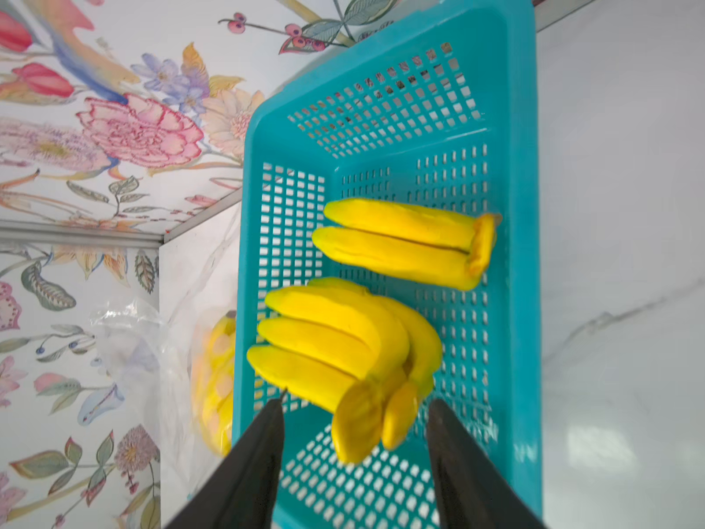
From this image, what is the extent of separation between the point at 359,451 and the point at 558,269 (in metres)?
0.18

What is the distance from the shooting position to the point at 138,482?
27.23 inches

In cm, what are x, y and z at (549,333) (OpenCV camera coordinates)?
(14.9, 4.8, 22.3)

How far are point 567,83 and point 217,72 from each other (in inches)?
12.04

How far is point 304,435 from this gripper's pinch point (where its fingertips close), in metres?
0.25

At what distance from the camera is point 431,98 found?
22.9 centimetres

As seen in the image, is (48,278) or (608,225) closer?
(608,225)

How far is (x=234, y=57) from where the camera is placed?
0.27m

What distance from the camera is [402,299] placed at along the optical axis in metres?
0.29

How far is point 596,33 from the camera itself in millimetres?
206

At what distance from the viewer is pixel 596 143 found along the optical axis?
20.6 centimetres

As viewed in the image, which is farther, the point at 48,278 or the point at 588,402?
the point at 48,278

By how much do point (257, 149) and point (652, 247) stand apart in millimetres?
324

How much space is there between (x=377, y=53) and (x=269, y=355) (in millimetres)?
249

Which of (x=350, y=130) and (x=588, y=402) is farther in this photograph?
(x=350, y=130)

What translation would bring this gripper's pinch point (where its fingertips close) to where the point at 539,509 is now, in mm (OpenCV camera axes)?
(87, 60, 45)

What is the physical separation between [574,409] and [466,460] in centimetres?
20.2

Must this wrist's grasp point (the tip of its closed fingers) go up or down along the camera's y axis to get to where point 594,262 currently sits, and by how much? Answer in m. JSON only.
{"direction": "up", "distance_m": 0.049}

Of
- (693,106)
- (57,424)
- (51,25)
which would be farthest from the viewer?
(57,424)

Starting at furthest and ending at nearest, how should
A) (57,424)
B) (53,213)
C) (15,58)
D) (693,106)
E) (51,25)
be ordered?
(57,424)
(53,213)
(15,58)
(51,25)
(693,106)

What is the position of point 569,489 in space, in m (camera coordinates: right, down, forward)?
(0.155, 0.149, 0.216)

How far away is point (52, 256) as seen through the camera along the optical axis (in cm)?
61.8

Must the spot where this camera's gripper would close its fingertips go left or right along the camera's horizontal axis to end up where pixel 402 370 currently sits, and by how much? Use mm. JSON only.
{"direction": "right", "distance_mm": 34}

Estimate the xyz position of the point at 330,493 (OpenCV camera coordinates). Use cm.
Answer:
(-1.9, 17.9, 25.7)

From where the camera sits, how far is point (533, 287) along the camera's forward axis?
5.60 inches

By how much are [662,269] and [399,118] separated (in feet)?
0.69

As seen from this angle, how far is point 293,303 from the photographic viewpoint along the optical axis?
0.28 m
